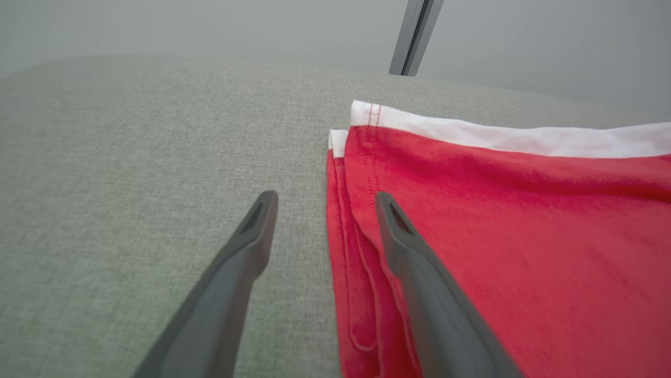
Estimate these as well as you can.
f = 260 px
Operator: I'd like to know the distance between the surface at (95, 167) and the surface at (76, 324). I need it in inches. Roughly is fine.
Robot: 4 inches
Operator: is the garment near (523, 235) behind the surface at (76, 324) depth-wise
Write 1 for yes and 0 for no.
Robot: 1
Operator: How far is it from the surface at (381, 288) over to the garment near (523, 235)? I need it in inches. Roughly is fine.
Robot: 3 inches
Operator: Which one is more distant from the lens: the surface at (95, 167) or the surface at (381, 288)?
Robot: The surface at (95, 167)
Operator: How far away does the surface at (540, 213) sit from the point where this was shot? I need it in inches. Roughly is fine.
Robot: 6 inches
